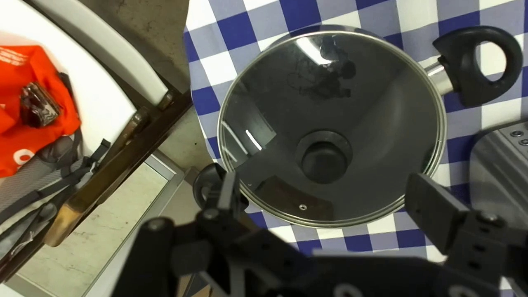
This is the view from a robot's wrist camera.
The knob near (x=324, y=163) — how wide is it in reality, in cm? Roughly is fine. 4 cm.
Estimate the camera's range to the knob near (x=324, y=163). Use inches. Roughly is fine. 12 in.
